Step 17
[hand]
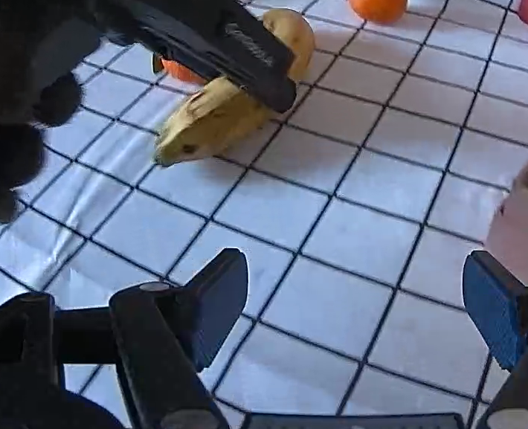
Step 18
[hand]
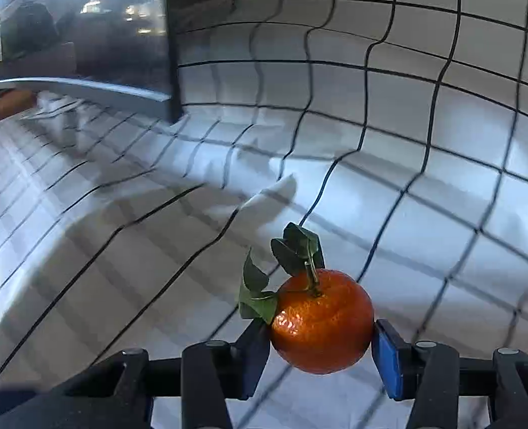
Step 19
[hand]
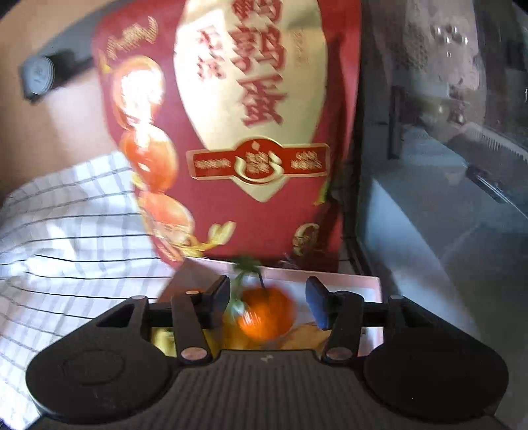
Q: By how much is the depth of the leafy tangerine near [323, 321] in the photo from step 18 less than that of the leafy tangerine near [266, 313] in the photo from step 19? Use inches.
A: 2.8
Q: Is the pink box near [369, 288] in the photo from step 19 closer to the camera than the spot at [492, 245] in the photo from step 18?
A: No
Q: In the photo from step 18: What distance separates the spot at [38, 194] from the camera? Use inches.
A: 10.5
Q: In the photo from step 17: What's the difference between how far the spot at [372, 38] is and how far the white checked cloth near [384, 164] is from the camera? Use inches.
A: 3.2
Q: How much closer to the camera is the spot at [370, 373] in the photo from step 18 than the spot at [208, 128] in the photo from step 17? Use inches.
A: 4.3
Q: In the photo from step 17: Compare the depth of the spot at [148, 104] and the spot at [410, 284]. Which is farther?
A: spot at [148, 104]
